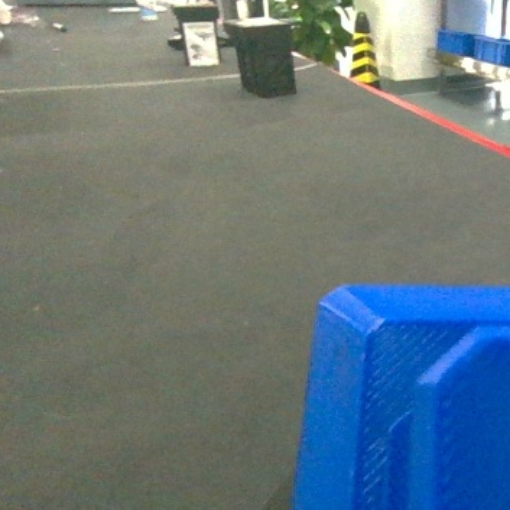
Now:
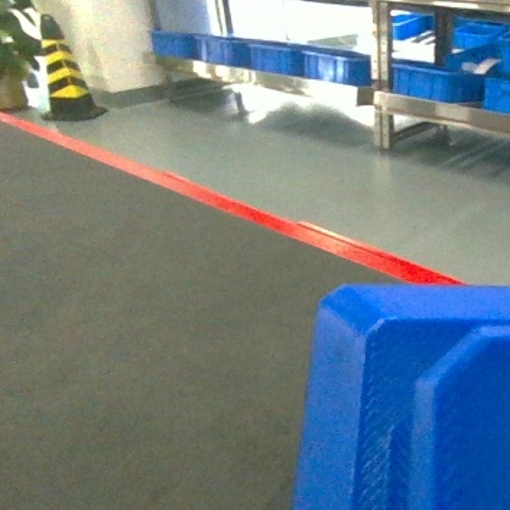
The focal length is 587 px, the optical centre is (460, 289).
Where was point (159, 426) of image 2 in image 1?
out of view
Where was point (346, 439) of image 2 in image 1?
on the gripper
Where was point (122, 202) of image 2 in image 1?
[484, 171]
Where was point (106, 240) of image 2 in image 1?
[482, 198]
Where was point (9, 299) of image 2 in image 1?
[429, 230]
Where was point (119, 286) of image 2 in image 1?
[504, 235]
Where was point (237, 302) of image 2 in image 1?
out of view
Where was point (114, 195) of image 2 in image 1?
[477, 164]
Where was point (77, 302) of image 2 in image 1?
[476, 241]
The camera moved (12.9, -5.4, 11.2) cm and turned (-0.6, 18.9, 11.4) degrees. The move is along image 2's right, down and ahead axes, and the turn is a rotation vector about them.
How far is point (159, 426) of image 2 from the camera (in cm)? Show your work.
Same point in image 1: out of view, so can't triangulate
Estimated depth: about 37.6 cm
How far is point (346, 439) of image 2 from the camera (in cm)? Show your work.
Same point in image 1: it moves with the camera, so can't triangulate
Estimated depth: about 7.7 cm
